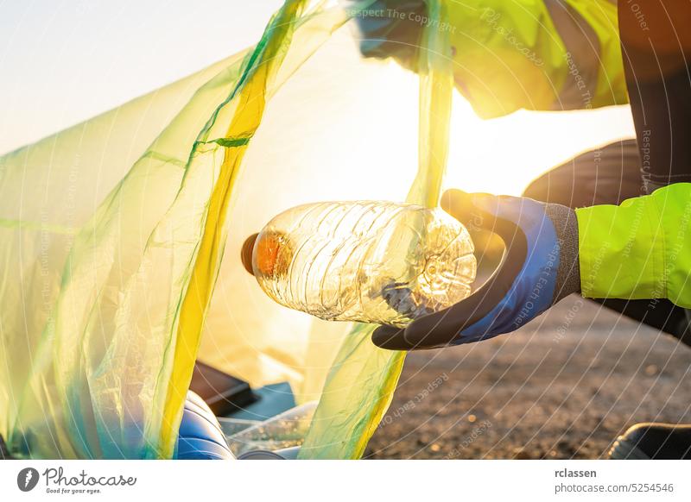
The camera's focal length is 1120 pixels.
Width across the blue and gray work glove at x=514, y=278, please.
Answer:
Approximately 12.0 cm.
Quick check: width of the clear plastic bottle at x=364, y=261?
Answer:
Around 10.6 cm, I'd say.
